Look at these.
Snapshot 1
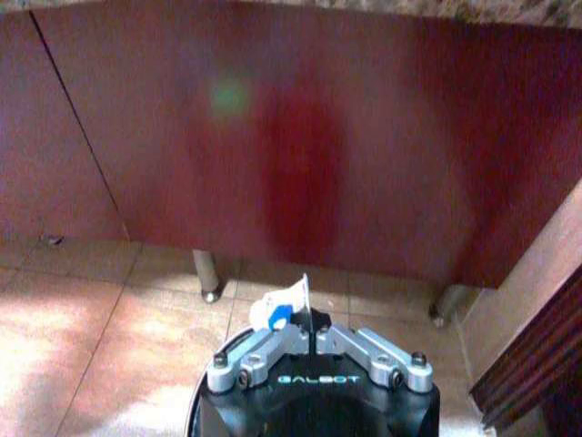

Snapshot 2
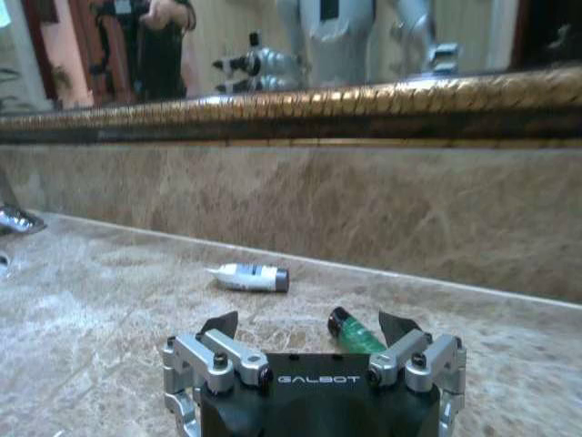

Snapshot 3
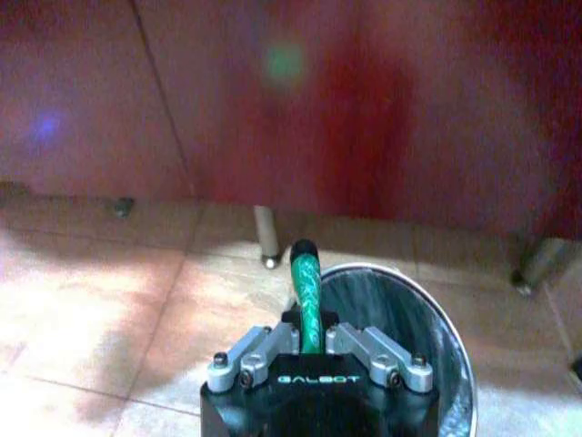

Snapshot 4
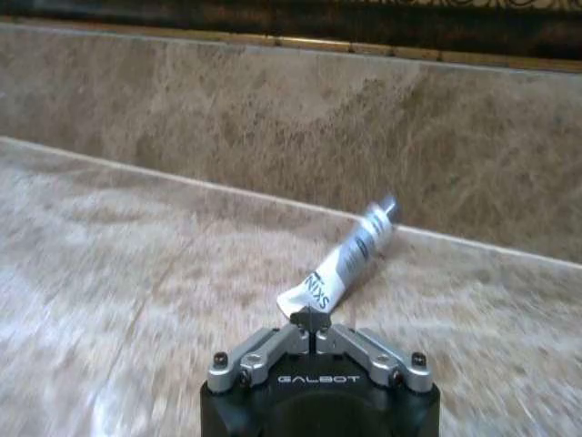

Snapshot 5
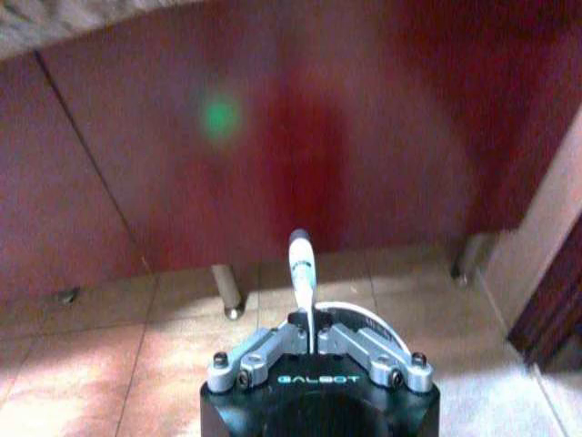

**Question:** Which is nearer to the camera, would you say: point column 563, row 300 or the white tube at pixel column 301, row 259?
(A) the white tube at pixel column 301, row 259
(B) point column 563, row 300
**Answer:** A

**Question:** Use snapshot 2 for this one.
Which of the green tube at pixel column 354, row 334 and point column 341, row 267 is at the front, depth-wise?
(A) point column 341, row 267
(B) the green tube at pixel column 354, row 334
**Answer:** B

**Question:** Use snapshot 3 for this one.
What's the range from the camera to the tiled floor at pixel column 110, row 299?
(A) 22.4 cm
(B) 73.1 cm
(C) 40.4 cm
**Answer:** B

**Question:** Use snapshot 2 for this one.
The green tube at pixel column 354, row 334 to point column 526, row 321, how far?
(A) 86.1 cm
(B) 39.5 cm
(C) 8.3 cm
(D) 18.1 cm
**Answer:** D

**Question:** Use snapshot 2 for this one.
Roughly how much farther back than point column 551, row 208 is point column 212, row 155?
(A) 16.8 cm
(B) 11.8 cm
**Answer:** A

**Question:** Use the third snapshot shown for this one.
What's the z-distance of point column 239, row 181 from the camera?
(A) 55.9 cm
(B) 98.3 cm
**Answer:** A

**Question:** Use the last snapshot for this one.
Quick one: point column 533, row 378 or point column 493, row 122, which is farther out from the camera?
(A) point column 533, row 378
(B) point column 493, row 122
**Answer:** A

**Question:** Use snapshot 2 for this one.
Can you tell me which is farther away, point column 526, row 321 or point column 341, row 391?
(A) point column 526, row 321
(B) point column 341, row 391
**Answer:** A

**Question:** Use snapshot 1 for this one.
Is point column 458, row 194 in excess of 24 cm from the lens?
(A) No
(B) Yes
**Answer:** B

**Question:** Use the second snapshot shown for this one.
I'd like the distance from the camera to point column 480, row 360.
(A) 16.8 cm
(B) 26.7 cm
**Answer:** B

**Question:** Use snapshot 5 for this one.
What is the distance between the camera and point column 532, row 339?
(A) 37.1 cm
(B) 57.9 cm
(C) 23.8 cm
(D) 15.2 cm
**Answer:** B

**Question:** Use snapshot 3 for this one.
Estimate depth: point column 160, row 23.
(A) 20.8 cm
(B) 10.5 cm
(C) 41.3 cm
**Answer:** C

